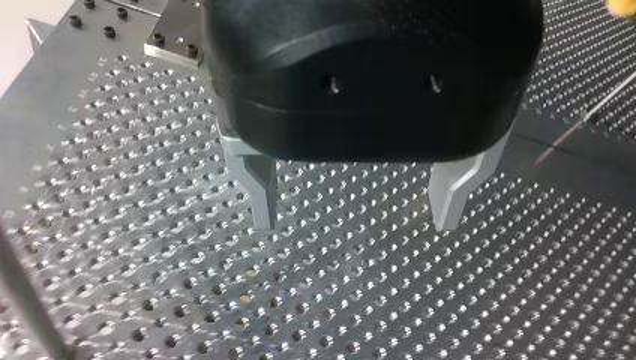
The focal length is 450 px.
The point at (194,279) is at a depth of 0.316 m.
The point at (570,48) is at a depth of 0.677 m.
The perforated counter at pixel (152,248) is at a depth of 0.318 m.
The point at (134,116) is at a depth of 0.373 m.
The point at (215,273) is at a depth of 0.322 m.
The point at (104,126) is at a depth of 0.359 m.
